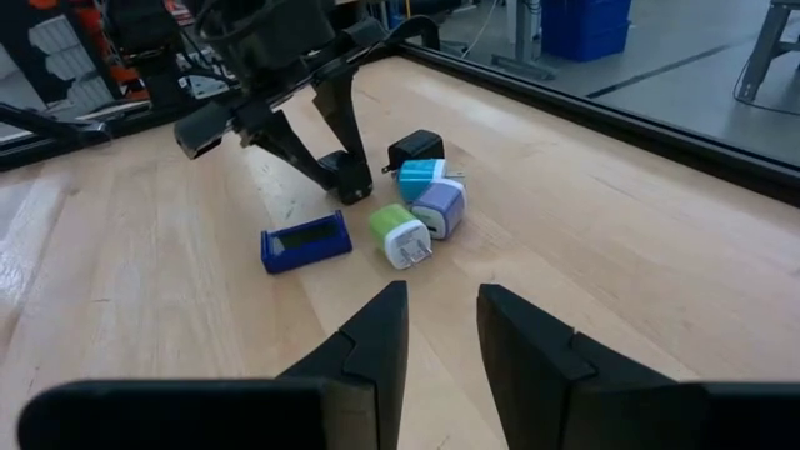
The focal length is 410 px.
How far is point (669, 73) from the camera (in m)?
2.62
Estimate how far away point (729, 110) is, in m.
2.12
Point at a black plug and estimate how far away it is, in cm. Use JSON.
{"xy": [420, 145], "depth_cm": 34.1}
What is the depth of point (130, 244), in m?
0.35
